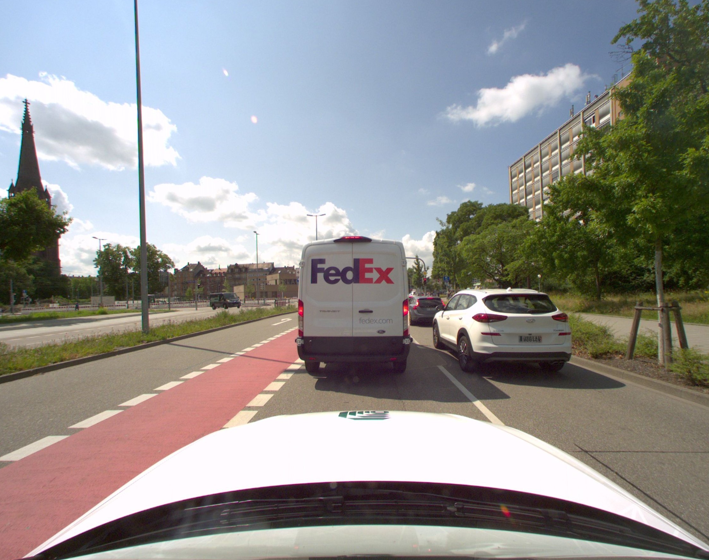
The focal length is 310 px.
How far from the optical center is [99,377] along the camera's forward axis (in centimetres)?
578

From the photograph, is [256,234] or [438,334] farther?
[256,234]

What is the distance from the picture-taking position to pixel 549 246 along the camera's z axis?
1721 cm

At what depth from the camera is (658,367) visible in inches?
211

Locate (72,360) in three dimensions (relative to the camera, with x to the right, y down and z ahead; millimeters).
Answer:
(-6334, 1793, 6954)

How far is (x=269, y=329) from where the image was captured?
13.8m

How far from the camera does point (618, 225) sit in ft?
20.0

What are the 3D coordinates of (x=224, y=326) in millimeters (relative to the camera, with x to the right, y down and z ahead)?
(-6137, 2169, 14608)

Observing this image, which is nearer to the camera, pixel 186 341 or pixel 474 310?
pixel 474 310

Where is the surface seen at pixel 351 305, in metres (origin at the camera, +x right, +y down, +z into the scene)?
(-0.06, 0.44, 5.29)

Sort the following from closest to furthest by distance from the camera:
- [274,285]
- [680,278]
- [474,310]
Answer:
[474,310], [680,278], [274,285]

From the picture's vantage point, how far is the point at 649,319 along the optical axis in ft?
38.7

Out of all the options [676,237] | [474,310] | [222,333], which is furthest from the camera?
[676,237]

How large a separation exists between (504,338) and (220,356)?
6.59m

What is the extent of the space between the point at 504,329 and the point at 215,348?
7.77 meters

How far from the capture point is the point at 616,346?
258 inches

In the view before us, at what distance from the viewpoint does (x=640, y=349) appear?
637 centimetres

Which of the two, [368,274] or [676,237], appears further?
[676,237]

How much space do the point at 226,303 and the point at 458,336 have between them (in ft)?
126

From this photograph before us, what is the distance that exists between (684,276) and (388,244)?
29.3 m

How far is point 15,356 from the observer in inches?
252

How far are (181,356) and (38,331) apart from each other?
16.1m

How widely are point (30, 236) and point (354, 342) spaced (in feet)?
101
